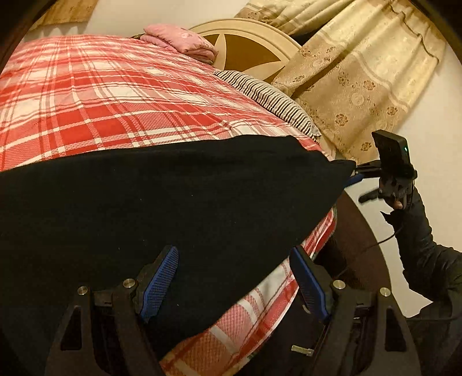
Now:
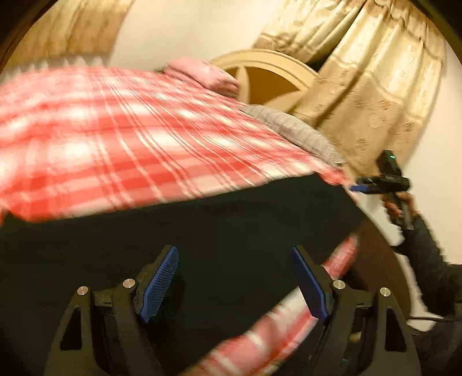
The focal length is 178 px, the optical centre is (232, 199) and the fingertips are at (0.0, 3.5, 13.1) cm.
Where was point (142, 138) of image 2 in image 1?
[98, 92]
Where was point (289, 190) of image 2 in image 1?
[259, 148]
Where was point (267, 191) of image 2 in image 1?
[231, 145]
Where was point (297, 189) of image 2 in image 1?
[269, 149]
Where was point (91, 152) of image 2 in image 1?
[39, 108]
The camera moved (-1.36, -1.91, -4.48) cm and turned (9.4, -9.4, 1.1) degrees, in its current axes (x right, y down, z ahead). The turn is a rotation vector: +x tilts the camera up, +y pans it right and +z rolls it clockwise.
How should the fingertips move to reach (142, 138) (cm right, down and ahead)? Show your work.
In image 1: (98, 92)
Lens distortion: too large to triangulate
Estimated depth ≈ 27.2 cm
Right of the camera ≈ -16.0 cm
Down from the camera ≈ -10.6 cm
Offset = (right, down, depth) - fingertips = (-16.0, -10.6, 27.2) - (0.0, 3.5, 13.1) = (-16.0, -14.1, 14.1) cm
Between the fingers? no
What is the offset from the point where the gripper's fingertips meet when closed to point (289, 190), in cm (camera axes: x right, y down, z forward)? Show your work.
In image 1: (259, 148)
Lens distortion: too large to triangulate
Estimated depth ≈ 32.6 cm
Right of the camera ≈ 10.8 cm
Down from the camera ≈ -1.6 cm
Offset = (right, down, depth) - fingertips = (10.8, -1.6, 32.6) - (0.0, 3.5, 13.1) = (10.8, -5.1, 19.5) cm
Between the fingers? no
